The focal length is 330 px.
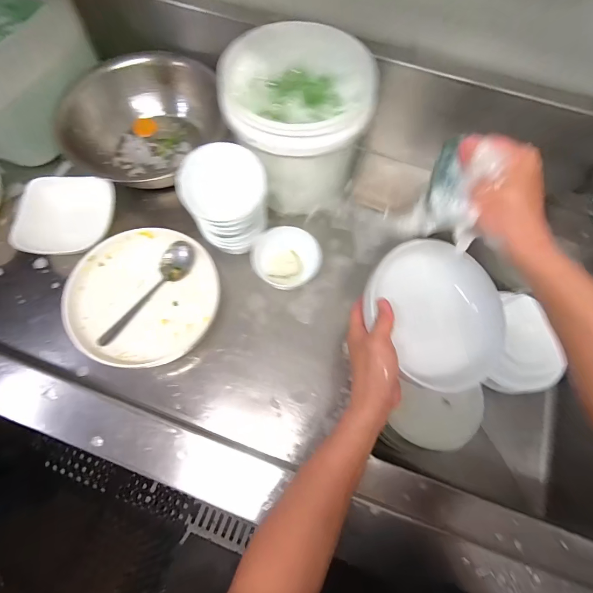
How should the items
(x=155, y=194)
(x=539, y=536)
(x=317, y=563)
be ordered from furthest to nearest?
1. (x=155, y=194)
2. (x=539, y=536)
3. (x=317, y=563)

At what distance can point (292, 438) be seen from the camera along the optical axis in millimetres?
476

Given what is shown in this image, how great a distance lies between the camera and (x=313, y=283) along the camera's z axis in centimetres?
56.5

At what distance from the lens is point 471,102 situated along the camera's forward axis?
0.578 metres

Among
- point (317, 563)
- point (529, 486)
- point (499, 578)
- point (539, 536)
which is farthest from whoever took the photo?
point (529, 486)

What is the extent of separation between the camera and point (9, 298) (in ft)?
1.779

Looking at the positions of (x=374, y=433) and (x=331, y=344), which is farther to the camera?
(x=331, y=344)

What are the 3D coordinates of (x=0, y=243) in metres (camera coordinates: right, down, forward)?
(-0.518, -0.093, 0.570)

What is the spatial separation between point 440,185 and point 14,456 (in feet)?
5.185

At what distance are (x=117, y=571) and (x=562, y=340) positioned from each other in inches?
55.99

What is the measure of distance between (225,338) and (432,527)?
388 mm

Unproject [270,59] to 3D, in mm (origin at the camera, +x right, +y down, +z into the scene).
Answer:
(-41, -380, 522)

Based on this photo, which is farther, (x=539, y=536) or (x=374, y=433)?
(x=539, y=536)

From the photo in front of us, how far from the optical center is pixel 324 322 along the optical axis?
54.4 cm

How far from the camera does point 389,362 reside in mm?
367

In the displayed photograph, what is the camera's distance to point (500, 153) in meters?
0.307

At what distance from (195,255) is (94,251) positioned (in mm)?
158

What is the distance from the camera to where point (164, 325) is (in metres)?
0.519

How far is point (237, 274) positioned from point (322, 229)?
17.6 centimetres

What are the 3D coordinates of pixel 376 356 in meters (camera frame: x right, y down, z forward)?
(0.089, 0.067, 0.363)

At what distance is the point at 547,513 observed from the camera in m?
0.702

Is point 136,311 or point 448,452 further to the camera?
point 448,452

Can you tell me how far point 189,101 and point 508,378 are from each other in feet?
2.952
